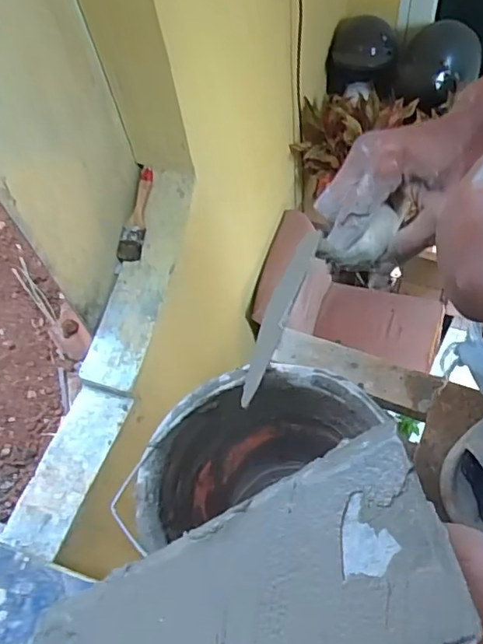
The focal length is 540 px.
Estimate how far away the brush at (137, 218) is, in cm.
112.0
